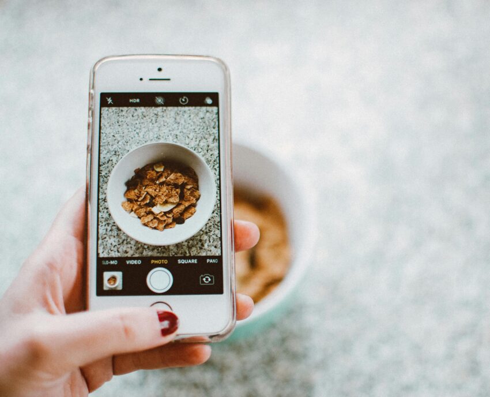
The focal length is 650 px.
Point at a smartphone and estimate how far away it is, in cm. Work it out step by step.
Position in the image: (162, 191)
Endpoints: (151, 55), (178, 339)
Size in pixels = √((178 - 151)² + (339 - 55)²) = 285 px
Physical size ≈ 12.4 cm
Depth = focal length · physical size / size in pixels = 650 · 12.4 / 285 = 28.3 cm
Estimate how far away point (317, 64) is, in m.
0.421
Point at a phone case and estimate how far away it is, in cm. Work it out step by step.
Position in the image: (228, 186)
Endpoints: (138, 55), (214, 341)
Size in pixels = √((214 - 138)² + (341 - 55)²) = 296 px
Physical size ≈ 12.9 cm
Depth = focal length · physical size / size in pixels = 650 · 12.9 / 296 = 28.3 cm
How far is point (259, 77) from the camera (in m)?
0.415
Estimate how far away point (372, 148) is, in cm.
40.2
